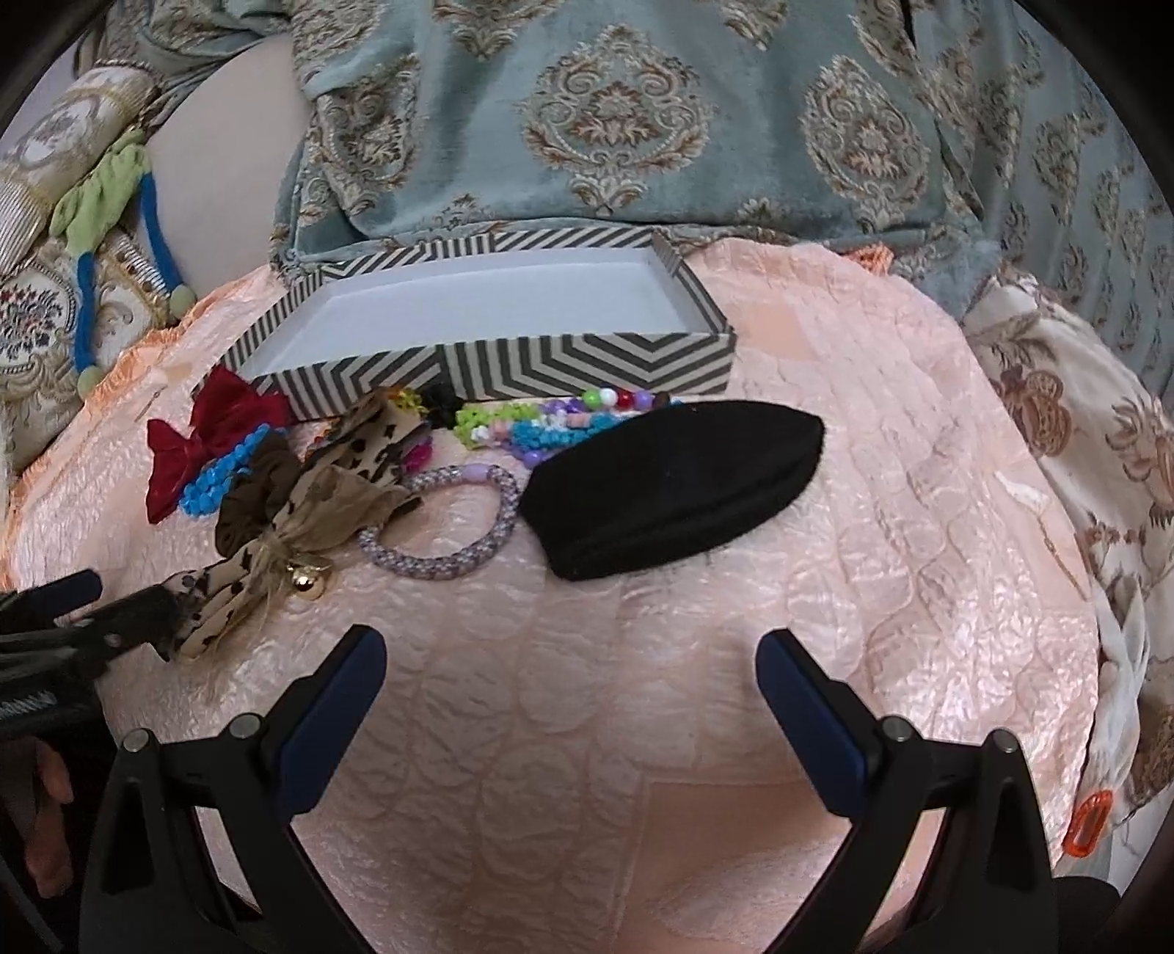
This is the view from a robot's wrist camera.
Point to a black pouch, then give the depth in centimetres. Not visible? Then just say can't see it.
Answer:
(676, 489), 14 centimetres
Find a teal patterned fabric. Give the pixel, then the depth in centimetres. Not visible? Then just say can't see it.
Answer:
(624, 118), 35 centimetres
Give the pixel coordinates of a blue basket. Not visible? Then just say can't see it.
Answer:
can't see it
